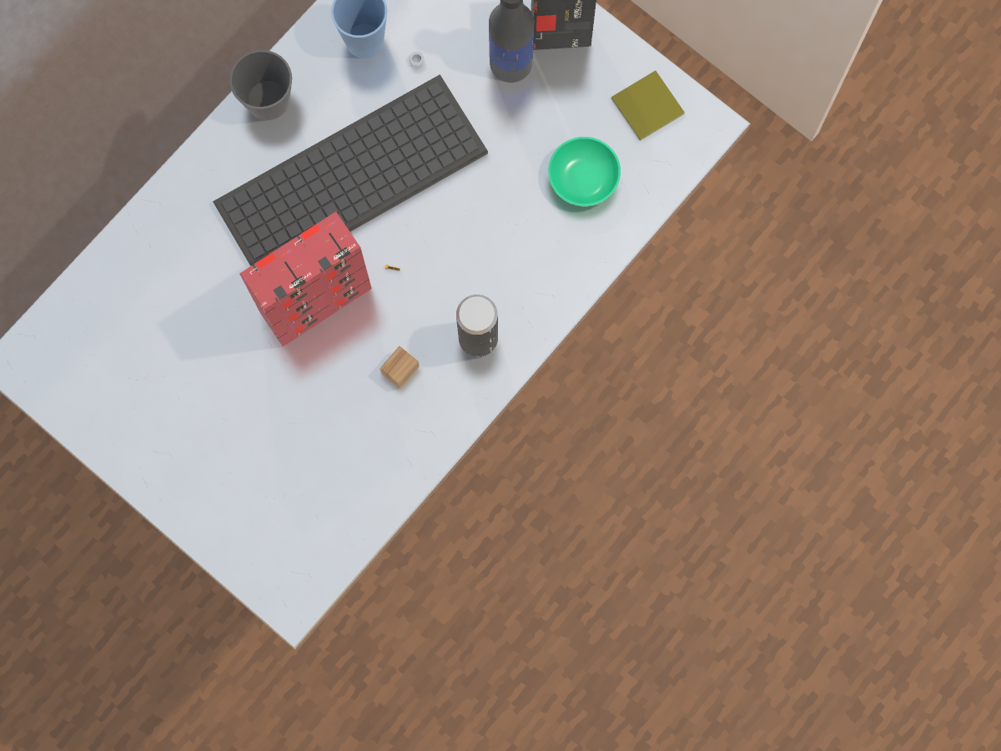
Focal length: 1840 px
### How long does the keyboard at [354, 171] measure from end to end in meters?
Around 0.36 m.

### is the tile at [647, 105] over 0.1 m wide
No.

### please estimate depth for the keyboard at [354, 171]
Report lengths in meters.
Around 2.51 m.

